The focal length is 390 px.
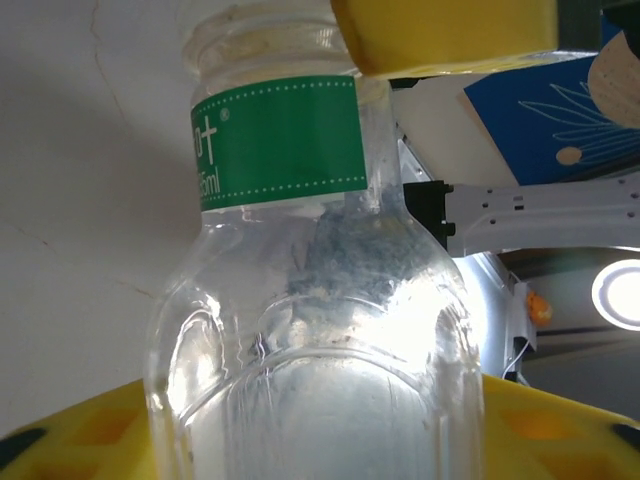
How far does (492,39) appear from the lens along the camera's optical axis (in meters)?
0.065

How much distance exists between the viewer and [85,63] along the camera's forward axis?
32.4 centimetres

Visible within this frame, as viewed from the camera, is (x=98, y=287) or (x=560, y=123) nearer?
(x=98, y=287)

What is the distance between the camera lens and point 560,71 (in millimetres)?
532

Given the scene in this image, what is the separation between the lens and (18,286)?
255 millimetres

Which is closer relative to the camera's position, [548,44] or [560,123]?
[548,44]

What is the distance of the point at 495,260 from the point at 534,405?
85.6 centimetres

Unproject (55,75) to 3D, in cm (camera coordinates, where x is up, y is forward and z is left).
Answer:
(12.8, 30.5, 20.8)

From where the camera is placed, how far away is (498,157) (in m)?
0.680

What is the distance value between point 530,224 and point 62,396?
0.396 meters

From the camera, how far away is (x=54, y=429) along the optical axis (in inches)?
2.51

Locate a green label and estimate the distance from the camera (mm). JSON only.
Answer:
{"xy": [277, 148], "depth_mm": 72}

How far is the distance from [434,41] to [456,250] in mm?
338

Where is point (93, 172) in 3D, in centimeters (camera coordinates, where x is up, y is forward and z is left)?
(5.3, 30.7, 17.9)

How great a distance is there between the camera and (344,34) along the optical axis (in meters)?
0.064

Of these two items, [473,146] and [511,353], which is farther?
[511,353]

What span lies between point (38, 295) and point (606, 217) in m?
0.450

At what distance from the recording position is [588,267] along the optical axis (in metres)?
0.869
